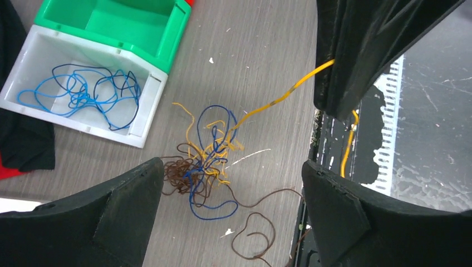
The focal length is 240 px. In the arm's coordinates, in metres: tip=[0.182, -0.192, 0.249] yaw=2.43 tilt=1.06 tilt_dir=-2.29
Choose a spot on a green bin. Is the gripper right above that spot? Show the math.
Green bin: pixel (138, 26)
Spot straight below the gripper: (232, 174)
Gap right in the picture ≈ -0.163 m
Gap up in the picture ≈ 0.250 m
Picture right, in the arm's axes = (cos(yaw), sin(yaw)) = (cos(2.43), sin(2.43)) = (-0.757, 0.653)
Picture up, in the arm's axes = (-sin(yaw), cos(yaw)) = (-0.653, -0.757)
Move = gap right * picture right + gap up * picture up = -0.163 * (-0.757, 0.653) + 0.250 * (-0.653, -0.757) = (-0.040, -0.296) m
Target = tip + move = (0.182, -0.192) + (-0.040, -0.296) = (0.142, -0.488) m
Length of the move = sqrt((-0.040)^2 + (-0.296)^2) = 0.299 m
Lined up (within 0.02 m)? 0.299 >= 0.02, so no
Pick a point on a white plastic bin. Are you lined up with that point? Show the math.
White plastic bin: pixel (53, 48)
Spot straight below the gripper: (232, 174)
Gap right in the picture ≈ -0.264 m
Gap up in the picture ≈ 0.179 m
Picture right, in the arm's axes = (cos(yaw), sin(yaw)) = (cos(2.43), sin(2.43)) = (-0.757, 0.653)
Picture up, in the arm's axes = (-sin(yaw), cos(yaw)) = (-0.653, -0.757)
Move = gap right * picture right + gap up * picture up = -0.264 * (-0.757, 0.653) + 0.179 * (-0.653, -0.757) = (0.083, -0.308) m
Target = tip + move = (0.182, -0.192) + (0.083, -0.308) = (0.265, -0.500) m
Length of the move = sqrt(0.083^2 + (-0.308)^2) = 0.319 m
Lined up (within 0.02 m)? 0.319 >= 0.02, so no
